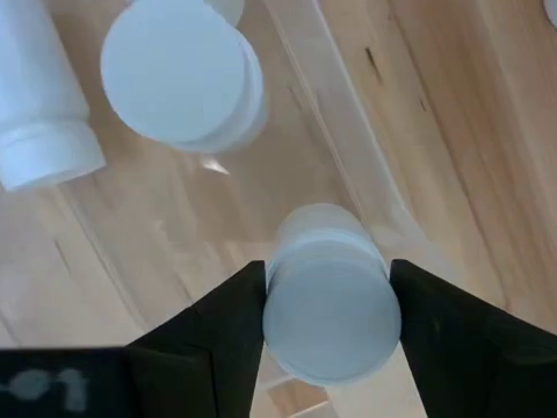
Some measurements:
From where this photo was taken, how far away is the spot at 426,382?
3.2 inches
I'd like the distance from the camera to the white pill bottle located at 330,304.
3.6 inches
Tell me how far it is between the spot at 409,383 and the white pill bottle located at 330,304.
4.9 inches
